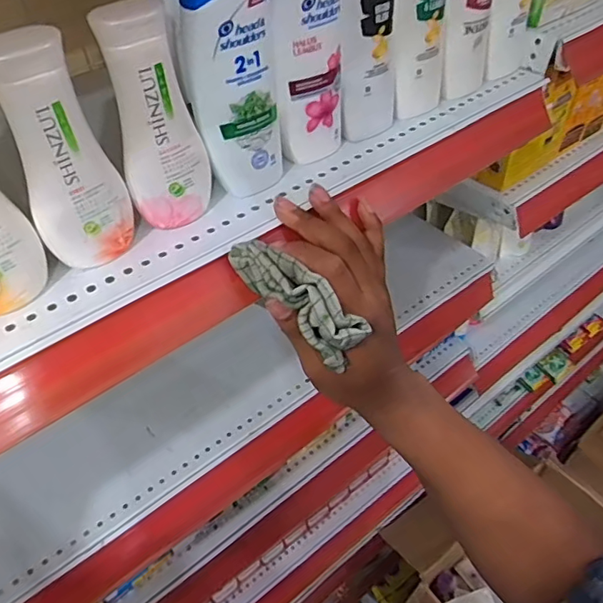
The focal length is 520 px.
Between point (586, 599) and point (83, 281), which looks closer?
point (83, 281)

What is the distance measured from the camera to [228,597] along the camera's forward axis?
0.786m

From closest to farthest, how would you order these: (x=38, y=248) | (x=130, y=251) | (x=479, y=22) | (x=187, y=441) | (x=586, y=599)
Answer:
(x=38, y=248)
(x=130, y=251)
(x=586, y=599)
(x=479, y=22)
(x=187, y=441)

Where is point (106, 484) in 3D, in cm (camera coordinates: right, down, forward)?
(-18.1, 17.0, 48.7)

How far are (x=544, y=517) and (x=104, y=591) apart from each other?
0.449m

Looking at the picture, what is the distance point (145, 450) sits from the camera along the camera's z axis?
0.511 metres

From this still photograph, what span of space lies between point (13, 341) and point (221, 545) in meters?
0.452

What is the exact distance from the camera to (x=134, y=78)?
0.957 ft

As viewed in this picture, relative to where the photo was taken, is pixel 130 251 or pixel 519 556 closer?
pixel 130 251

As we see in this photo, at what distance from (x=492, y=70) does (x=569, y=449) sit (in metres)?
1.487

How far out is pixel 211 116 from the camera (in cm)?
33.8

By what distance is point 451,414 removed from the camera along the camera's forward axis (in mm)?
433

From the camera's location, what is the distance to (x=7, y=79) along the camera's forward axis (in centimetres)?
25.1

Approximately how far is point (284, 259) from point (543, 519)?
0.308 metres

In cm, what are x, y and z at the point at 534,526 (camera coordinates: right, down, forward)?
(18.9, 18.2, 42.3)

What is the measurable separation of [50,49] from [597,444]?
1942 millimetres

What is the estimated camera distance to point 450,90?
46.7 cm

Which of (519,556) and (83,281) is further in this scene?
(519,556)

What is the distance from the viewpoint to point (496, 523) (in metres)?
0.418

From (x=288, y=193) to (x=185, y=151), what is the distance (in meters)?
0.087

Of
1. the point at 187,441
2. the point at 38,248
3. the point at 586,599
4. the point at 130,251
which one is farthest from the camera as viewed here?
the point at 187,441

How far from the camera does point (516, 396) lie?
3.863ft

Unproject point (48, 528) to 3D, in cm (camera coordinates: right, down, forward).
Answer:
(-22.4, 20.1, 46.2)
